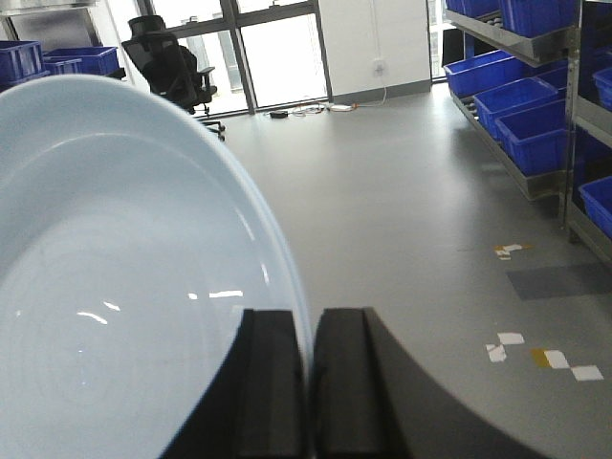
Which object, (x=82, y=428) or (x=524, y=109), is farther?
(x=524, y=109)

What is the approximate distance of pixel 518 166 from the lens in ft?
6.609

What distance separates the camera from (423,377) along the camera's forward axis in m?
0.084

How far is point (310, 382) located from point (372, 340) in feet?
0.050

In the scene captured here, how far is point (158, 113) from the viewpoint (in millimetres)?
145

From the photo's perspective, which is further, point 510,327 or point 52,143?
point 510,327

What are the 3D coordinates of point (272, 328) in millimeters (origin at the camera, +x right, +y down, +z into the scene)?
(-7, 25, 102)

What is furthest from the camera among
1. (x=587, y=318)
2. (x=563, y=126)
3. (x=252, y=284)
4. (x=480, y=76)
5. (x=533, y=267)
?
(x=480, y=76)

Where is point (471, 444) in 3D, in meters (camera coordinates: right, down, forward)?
(0.023, 0.031, 0.065)

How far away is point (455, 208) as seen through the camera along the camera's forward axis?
7.504 ft

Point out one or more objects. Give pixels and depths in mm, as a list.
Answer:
- pale bluish-white plate (116,249): 166 mm

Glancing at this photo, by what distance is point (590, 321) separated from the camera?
4.835 ft

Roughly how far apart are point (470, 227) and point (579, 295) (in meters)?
0.587

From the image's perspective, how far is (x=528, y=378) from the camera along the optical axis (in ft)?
4.365

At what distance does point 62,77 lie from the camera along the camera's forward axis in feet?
0.607

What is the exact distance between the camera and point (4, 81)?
2436 mm

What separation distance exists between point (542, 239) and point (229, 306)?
201.7 centimetres

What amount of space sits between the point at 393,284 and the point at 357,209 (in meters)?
0.717
